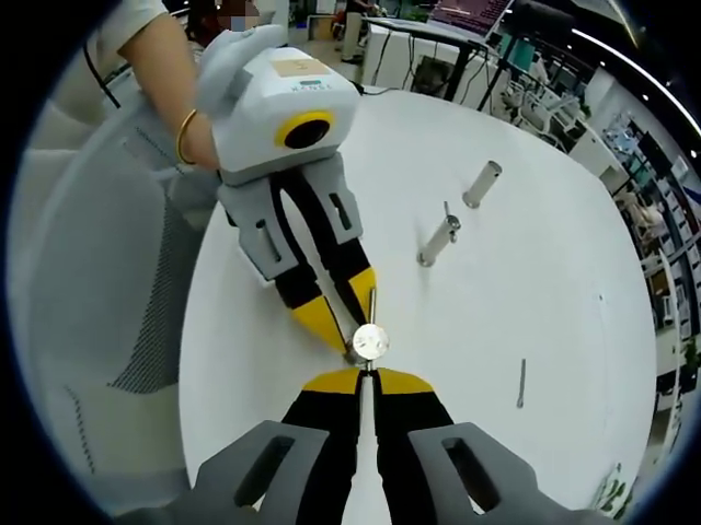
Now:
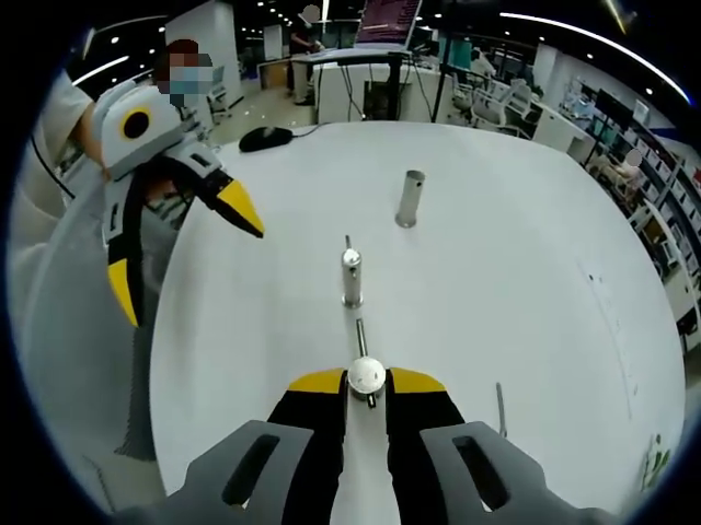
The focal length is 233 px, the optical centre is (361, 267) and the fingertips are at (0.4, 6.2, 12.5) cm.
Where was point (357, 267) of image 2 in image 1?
[455, 232]
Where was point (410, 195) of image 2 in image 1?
[484, 181]
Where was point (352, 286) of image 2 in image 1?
[437, 247]
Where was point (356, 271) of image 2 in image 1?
[452, 236]
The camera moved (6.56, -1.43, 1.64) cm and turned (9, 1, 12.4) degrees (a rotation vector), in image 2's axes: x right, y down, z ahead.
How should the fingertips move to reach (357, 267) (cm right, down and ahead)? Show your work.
Same point in image 1: (455, 232)
Lens distortion: small
With the camera's turn undone = (455, 232) rotated by (-9, -1, -12.4) degrees = (443, 250)
Disparity in x = 443 − 357 = 86 px
Pixels from centre = 443 − 361 = 82 px
Depth = (focal length × move right − pixels from centre × move ahead) ÷ disparity = (233 × 6.56 − 82 × 1.64) ÷ 86 = (1528.48 − 134.48) ÷ 86 = 1394 ÷ 86 = 16.2 cm
Right of the camera = (x − centre x) × depth ÷ focal length = (357 − 361) × 16.2 ÷ 233 = -0.3 cm
Down from the camera = (y − centre y) × depth ÷ focal length = (267 − 267) × 16.2 ÷ 233 = 0.0 cm
Offset = (right, down, depth) − fingertips = (-0.3, 0.0, 16.2) − (0.4, 6.2, 12.5) = (-0.7, -6.2, 3.7) cm
Between the fingers? no
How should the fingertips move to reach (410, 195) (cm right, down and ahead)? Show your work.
Same point in image 1: (484, 181)
Lens distortion: too large to triangulate
Depth ≈ 22.5 cm
Right of the camera ≈ 5.0 cm
Down from the camera ≈ -7.3 cm
Offset = (right, down, depth) − fingertips = (5.0, -7.3, 22.5) − (0.4, 6.2, 12.5) = (4.6, -13.5, 10.0) cm
Between the fingers? no
